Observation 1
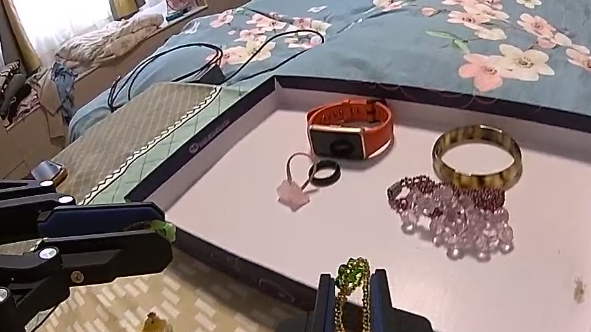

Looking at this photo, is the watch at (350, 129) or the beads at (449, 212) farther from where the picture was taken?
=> the watch
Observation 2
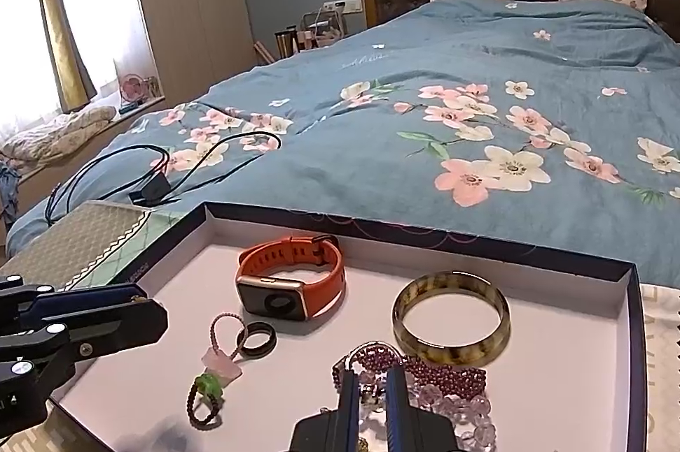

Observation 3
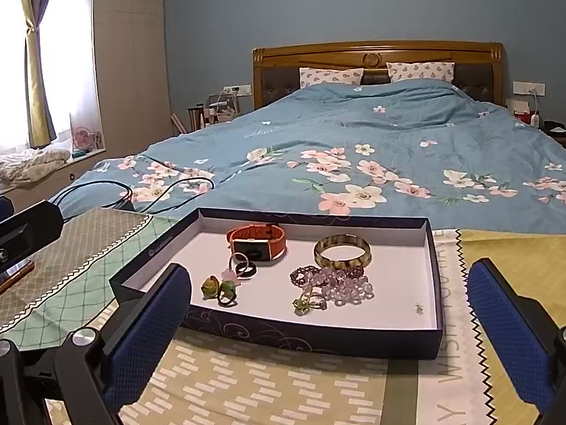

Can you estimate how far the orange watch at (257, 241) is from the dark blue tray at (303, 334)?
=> 14.7 centimetres
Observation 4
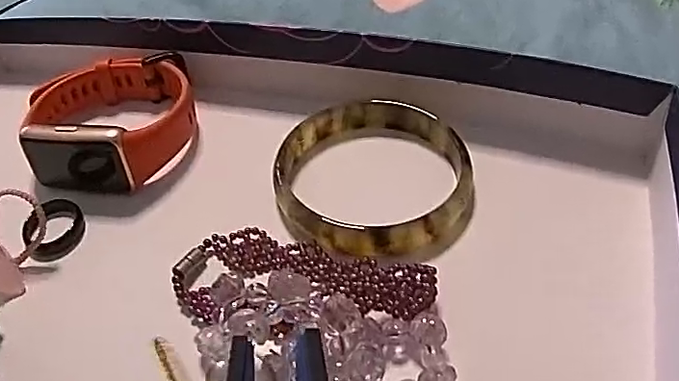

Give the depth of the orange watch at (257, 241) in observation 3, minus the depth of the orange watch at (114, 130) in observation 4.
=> 17.5 centimetres
